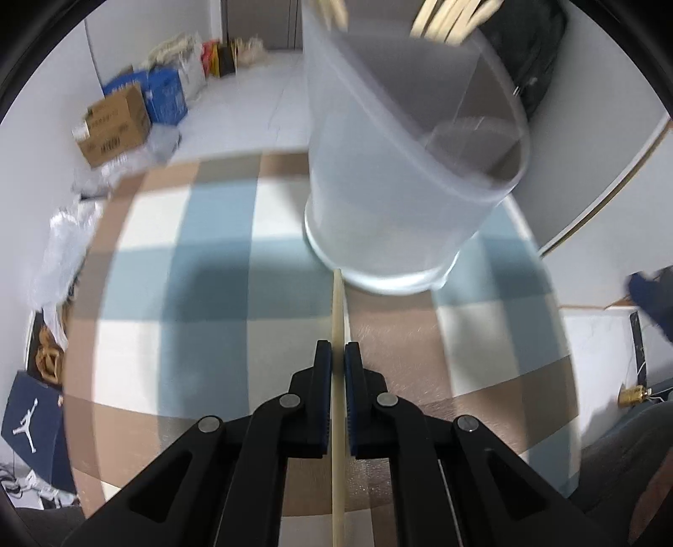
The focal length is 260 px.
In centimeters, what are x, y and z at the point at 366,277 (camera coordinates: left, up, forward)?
(-2.1, 0.6, 17.8)

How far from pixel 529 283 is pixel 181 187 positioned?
0.356 metres

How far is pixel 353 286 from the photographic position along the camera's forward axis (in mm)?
183

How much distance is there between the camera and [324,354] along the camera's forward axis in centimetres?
10.5

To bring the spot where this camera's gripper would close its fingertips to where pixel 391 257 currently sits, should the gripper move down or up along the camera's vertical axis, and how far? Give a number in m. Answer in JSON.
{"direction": "up", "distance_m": 0.052}

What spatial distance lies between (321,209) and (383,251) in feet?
0.145

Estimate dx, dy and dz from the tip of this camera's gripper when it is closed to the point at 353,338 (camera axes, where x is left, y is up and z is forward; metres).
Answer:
(-0.012, 0.001, 0.038)

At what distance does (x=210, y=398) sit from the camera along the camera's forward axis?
0.141 metres

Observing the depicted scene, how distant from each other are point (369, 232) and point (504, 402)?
0.541ft

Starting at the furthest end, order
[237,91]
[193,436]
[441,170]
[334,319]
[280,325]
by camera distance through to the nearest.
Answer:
[237,91] > [280,325] > [334,319] > [441,170] > [193,436]

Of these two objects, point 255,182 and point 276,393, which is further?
point 255,182

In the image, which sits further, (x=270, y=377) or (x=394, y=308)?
(x=394, y=308)

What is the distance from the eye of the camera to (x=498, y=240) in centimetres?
22.0

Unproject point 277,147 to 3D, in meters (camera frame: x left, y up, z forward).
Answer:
(0.218, 0.523, 0.856)

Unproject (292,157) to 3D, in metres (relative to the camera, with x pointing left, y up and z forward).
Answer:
(0.044, 0.132, 0.238)

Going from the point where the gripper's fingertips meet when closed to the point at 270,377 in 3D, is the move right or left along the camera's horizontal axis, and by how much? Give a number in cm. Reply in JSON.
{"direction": "left", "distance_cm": 4.1}

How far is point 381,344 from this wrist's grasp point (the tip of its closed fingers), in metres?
0.049

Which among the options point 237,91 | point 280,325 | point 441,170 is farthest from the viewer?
point 237,91

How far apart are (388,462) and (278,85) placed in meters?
1.618

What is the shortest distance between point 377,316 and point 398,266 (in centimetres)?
3.8

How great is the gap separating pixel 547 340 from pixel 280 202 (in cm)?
27.7

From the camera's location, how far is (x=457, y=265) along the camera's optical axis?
20.1 cm

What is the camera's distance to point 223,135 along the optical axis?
2.852 ft

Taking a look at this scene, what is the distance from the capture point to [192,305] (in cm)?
16.5

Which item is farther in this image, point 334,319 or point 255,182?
point 255,182

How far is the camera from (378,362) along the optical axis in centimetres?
16.3

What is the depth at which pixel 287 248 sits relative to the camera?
0.191 meters
